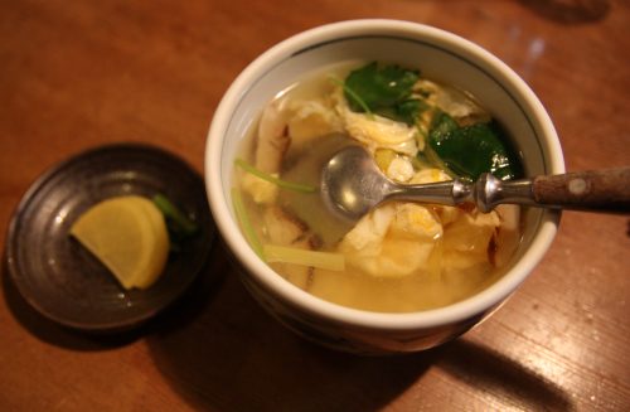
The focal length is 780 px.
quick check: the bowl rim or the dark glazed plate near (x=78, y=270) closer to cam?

The bowl rim

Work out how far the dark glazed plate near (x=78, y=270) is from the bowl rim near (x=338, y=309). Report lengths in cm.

Approximately 13.3 cm

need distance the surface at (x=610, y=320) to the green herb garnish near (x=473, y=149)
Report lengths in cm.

Approximately 8.7 cm

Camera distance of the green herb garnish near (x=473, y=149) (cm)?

Approximately 28.9 cm

